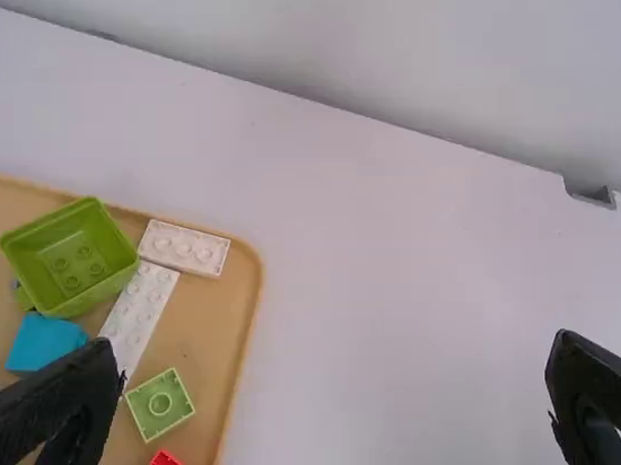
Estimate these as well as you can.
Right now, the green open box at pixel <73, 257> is 11 in from the gripper tips.
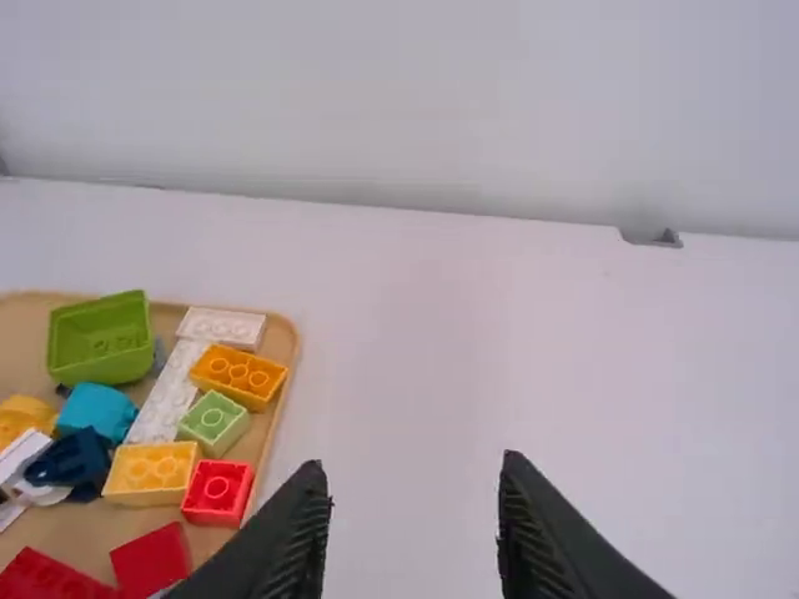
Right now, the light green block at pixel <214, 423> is 10 in from the gripper tips.
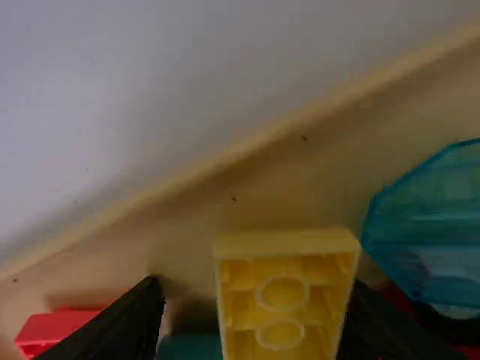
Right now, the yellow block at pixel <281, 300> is 1 in from the gripper tips.
